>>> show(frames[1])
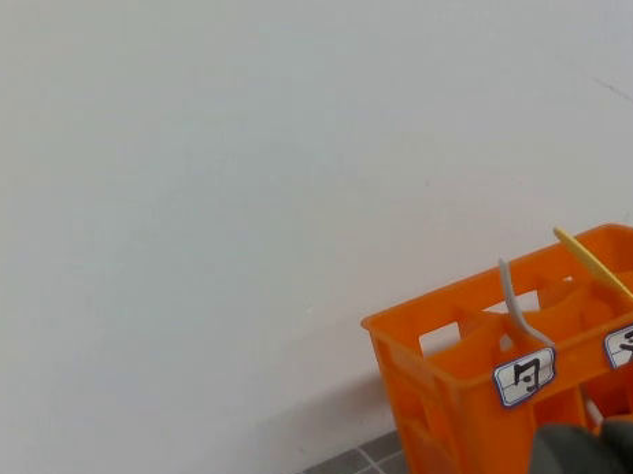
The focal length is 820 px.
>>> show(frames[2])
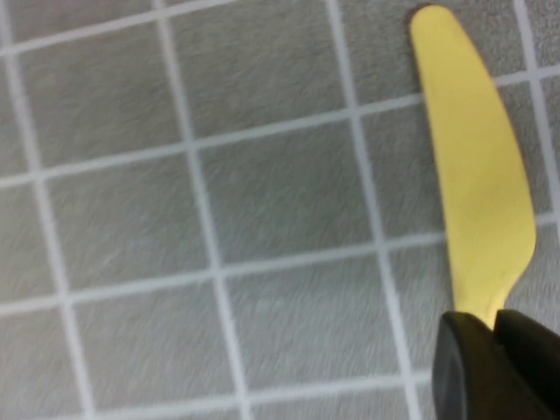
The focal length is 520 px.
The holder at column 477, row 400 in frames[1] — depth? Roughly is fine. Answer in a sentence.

It's roughly 443 mm from the lens.

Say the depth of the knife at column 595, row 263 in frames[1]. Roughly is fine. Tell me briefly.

Roughly 525 mm.

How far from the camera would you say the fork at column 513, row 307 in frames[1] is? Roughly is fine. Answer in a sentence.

Its depth is about 509 mm.

